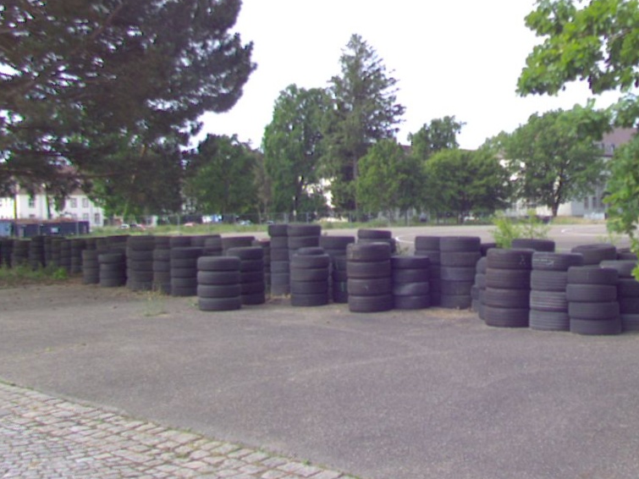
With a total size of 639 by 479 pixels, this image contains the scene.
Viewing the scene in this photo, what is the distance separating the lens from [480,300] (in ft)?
41.1

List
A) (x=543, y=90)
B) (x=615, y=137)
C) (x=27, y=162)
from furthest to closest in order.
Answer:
1. (x=27, y=162)
2. (x=543, y=90)
3. (x=615, y=137)

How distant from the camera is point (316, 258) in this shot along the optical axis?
1395cm

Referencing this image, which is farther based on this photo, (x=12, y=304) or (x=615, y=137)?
(x=12, y=304)

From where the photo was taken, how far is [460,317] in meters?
12.7

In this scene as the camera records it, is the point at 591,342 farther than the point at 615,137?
Yes

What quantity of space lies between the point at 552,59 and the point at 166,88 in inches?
560

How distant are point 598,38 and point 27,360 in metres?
7.48

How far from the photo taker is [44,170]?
2416 cm

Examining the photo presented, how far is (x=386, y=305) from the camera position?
42.0ft

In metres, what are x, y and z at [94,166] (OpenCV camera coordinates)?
(-6.58, -2.14, 26.08)

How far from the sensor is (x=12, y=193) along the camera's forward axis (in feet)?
93.6

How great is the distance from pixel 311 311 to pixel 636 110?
32.4ft

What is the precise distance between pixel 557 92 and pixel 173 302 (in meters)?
12.3

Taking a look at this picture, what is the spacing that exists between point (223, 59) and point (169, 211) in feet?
14.7

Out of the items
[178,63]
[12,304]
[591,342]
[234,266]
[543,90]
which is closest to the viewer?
[543,90]

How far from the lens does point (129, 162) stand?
94.0ft

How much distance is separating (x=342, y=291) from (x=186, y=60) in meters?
9.36

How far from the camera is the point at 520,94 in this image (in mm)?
5607

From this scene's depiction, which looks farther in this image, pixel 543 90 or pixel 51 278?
pixel 51 278

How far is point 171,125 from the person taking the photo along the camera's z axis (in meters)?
21.1

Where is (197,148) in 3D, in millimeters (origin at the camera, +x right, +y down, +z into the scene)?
(-3373, -2512, 24515)

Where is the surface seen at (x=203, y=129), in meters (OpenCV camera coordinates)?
(-2.88, -2.73, 22.03)
